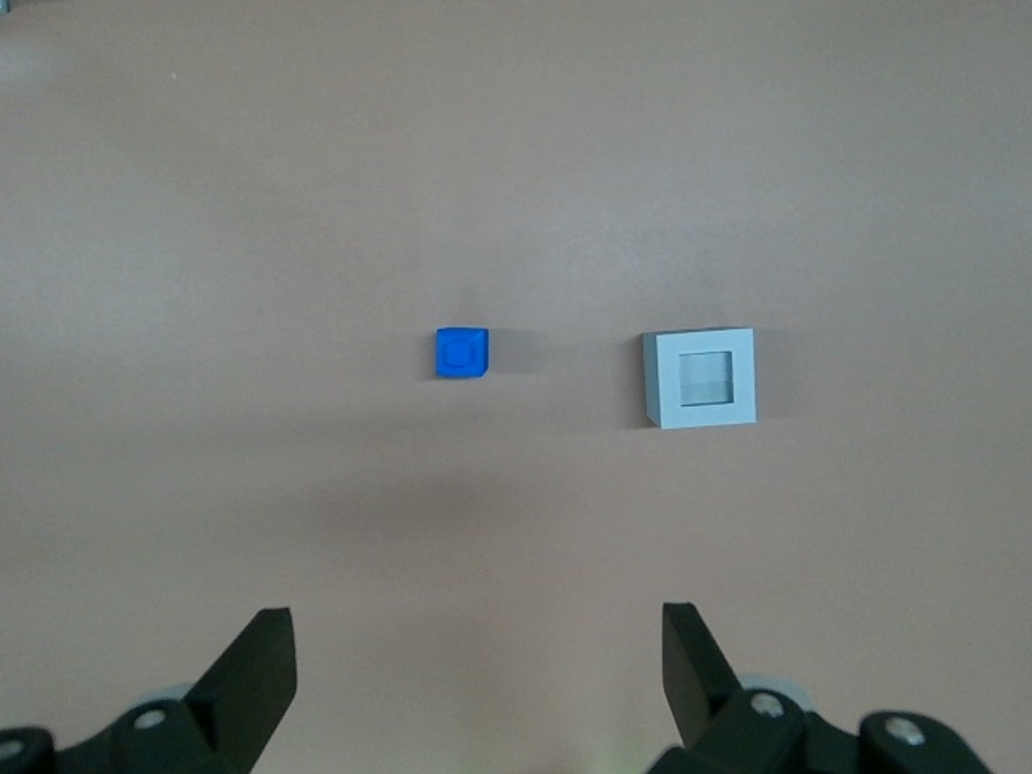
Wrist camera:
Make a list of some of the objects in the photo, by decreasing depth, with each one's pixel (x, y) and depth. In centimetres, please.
1. light blue square block: [692, 378]; 60.0 cm
2. blue cube: [461, 352]; 59.5 cm

